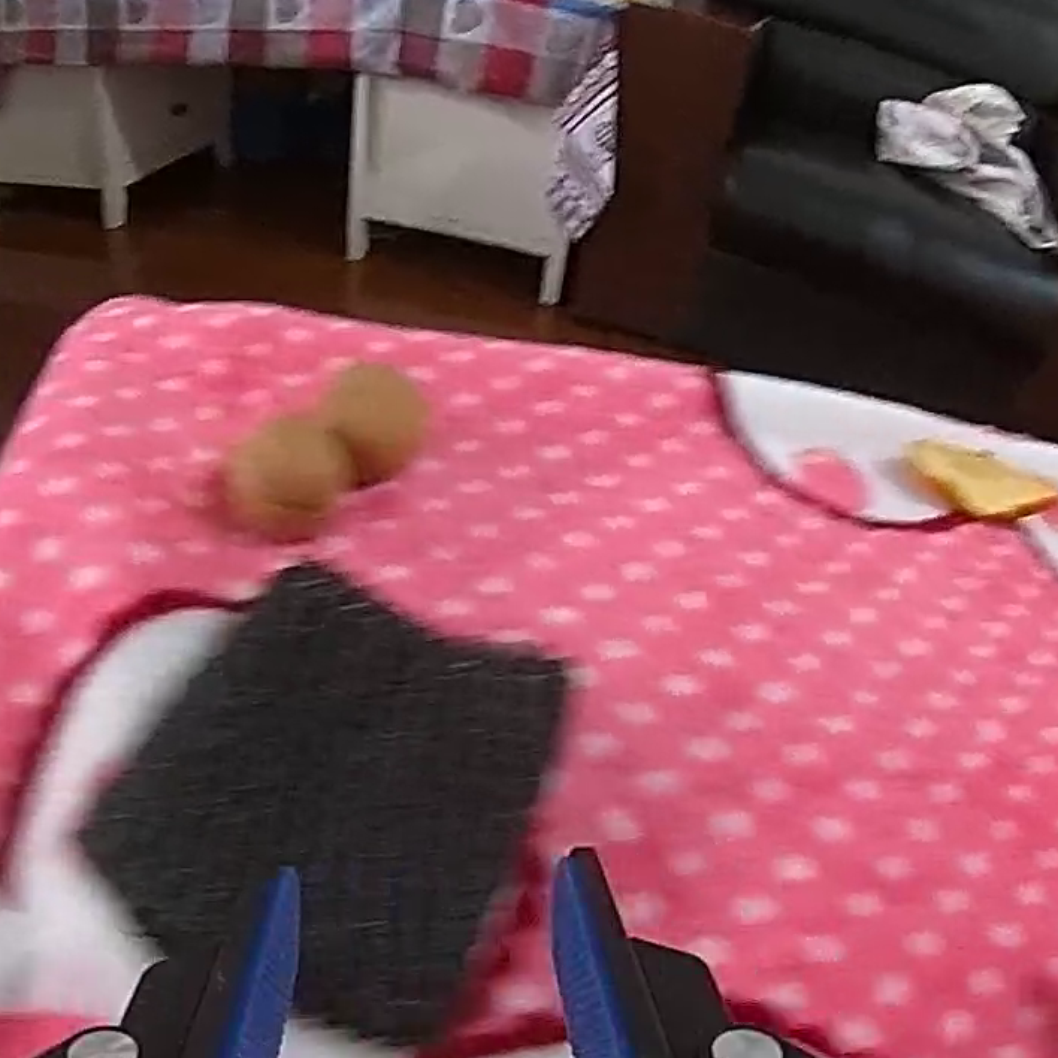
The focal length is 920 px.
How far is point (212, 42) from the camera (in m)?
1.25
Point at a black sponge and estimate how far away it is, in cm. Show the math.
Position in the image: (357, 747)
Endpoints: (160, 719), (515, 873)
Apparent span = sqrt((515 - 160)^2 + (873 - 719)^2) = 387 px
Physical span ≈ 7.8 cm
Depth = focal length * physical span / apparent span = 920 * 7.8 / 387 = 18.5 cm
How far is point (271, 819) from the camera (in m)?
0.17
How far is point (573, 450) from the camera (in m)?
0.29
